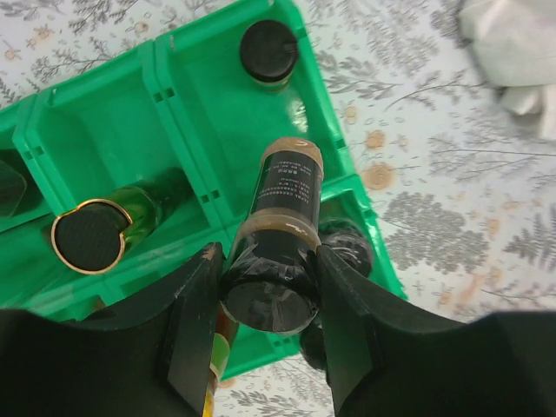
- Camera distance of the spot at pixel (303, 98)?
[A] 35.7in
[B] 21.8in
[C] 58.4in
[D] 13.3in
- D
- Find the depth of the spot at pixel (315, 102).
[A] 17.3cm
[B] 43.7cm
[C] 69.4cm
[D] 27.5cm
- D
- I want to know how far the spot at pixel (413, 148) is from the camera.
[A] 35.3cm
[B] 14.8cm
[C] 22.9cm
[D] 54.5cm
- A
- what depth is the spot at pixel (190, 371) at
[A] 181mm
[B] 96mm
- B
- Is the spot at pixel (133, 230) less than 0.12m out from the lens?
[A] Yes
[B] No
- B
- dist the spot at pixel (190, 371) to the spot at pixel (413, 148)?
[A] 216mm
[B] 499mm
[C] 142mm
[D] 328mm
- D
